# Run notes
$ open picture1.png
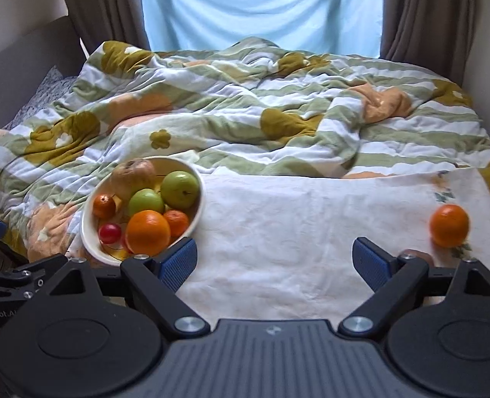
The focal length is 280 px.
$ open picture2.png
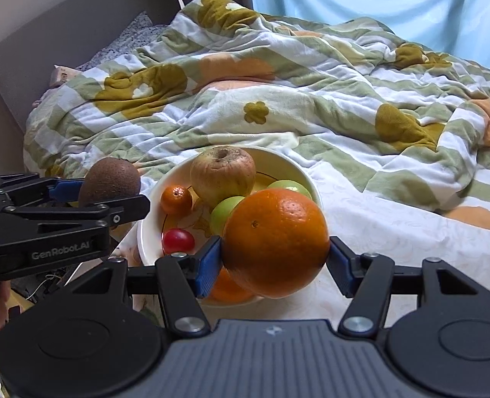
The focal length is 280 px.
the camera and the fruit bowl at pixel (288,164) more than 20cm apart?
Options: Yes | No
Yes
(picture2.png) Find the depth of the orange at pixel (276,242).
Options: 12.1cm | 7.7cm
12.1cm
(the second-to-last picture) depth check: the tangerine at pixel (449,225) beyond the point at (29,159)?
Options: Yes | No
No
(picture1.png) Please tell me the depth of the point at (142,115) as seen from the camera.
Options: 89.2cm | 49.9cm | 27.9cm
89.2cm
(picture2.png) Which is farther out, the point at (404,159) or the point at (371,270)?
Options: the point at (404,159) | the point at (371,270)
the point at (404,159)
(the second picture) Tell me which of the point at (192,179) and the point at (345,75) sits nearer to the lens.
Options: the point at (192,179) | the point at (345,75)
the point at (192,179)
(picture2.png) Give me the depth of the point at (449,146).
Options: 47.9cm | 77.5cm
47.9cm
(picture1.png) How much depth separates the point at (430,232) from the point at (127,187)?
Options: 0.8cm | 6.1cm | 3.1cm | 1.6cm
6.1cm
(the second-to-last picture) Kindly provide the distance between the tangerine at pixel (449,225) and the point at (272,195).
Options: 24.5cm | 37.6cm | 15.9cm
24.5cm
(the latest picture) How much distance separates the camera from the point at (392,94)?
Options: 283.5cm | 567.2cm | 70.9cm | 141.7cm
70.9cm
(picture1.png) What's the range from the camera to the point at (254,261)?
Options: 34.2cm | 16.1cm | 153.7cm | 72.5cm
34.2cm
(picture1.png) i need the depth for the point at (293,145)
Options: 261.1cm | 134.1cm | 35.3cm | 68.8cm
68.8cm
